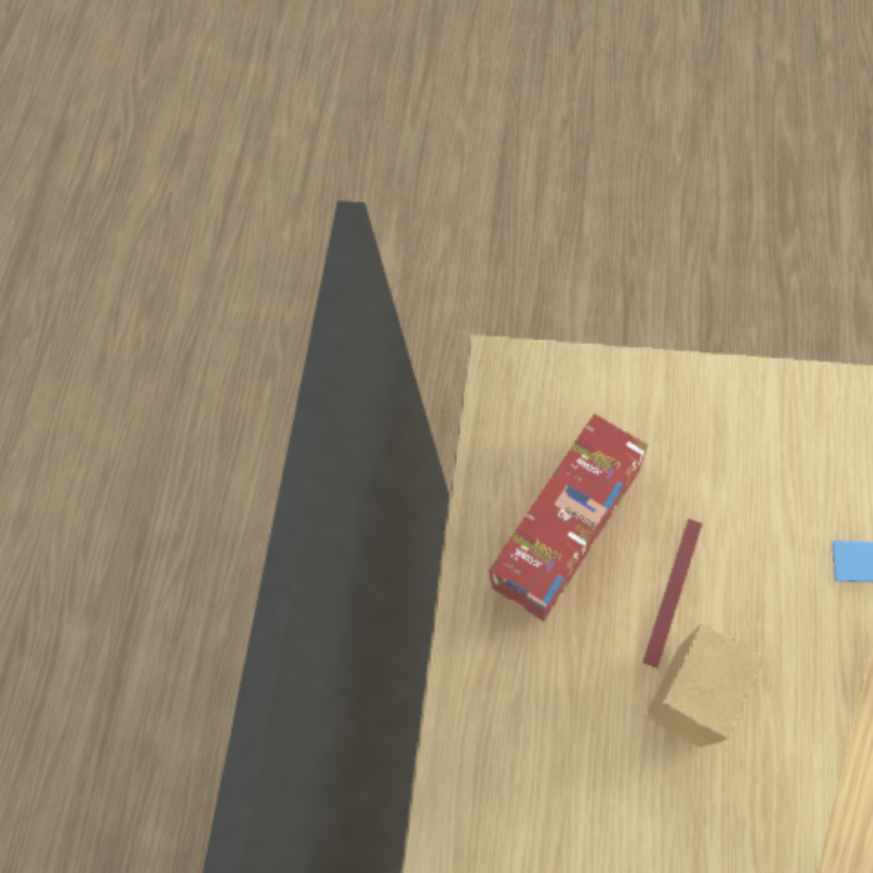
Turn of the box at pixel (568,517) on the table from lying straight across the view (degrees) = 55
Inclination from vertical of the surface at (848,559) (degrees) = 90
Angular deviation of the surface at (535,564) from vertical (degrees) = 90
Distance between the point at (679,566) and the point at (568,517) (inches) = 4.2
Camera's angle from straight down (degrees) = 22
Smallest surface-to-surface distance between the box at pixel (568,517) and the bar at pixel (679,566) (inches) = 2.1
